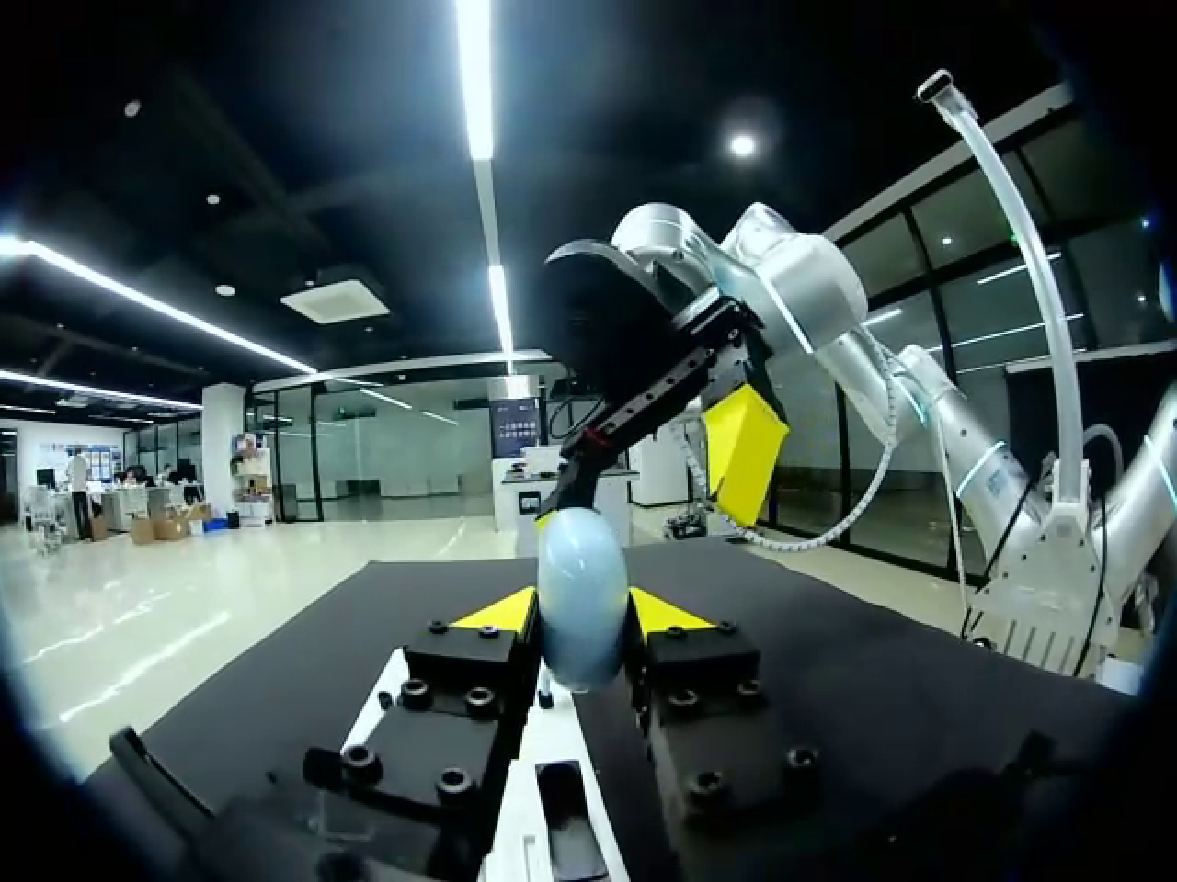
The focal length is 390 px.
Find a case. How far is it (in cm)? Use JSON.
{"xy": [580, 605], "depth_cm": 9.7}
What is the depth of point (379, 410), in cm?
479.2
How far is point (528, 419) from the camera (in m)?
4.538
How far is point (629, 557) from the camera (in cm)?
66.4
